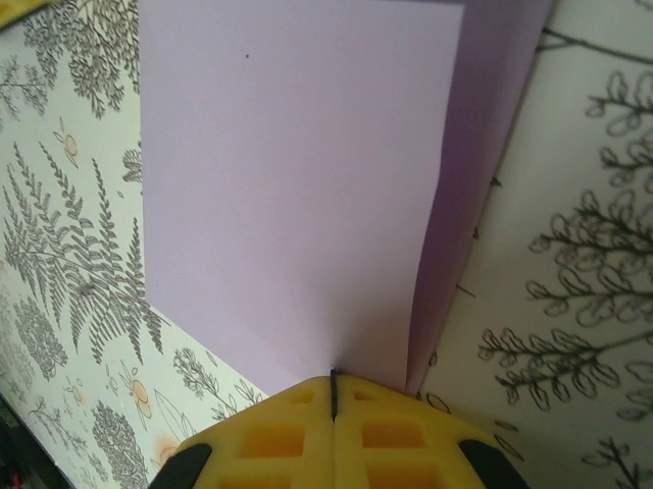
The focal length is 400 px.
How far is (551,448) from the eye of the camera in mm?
68

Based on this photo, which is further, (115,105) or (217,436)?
(115,105)

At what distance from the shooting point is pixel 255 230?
9.6cm

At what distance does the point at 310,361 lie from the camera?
96mm

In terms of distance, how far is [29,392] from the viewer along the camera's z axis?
280 mm

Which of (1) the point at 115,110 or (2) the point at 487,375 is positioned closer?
(2) the point at 487,375

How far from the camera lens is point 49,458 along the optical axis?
0.975 ft

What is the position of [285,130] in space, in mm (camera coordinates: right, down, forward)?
(-9, -23, 82)

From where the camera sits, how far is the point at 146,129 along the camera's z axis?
11.2 cm

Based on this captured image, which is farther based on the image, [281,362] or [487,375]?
[281,362]

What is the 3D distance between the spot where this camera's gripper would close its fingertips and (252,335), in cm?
2.8

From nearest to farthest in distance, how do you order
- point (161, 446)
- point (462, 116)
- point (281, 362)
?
point (462, 116) < point (281, 362) < point (161, 446)

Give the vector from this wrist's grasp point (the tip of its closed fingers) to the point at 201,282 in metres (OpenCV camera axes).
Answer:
(-0.038, -0.024, 0.022)

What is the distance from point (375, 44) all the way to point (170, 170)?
0.226 ft

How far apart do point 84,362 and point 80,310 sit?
3.3 centimetres

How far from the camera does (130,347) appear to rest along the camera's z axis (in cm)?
15.8

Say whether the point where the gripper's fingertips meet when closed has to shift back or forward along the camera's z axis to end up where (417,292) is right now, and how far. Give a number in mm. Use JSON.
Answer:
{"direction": "back", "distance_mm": 19}

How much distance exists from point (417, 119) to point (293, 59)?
0.029 metres

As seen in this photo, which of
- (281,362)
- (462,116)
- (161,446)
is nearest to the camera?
(462,116)

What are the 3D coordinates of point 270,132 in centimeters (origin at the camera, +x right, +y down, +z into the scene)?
(-1.2, -2.4, 8.5)

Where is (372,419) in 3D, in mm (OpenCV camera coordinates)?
(8, 31, 70)

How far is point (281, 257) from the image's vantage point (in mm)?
92

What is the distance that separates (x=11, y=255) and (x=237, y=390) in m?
0.185

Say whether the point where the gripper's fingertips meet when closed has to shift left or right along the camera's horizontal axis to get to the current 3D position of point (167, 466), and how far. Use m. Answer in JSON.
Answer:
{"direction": "left", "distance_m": 0.025}

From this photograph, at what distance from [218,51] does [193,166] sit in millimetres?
30

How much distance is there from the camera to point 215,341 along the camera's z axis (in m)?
0.119
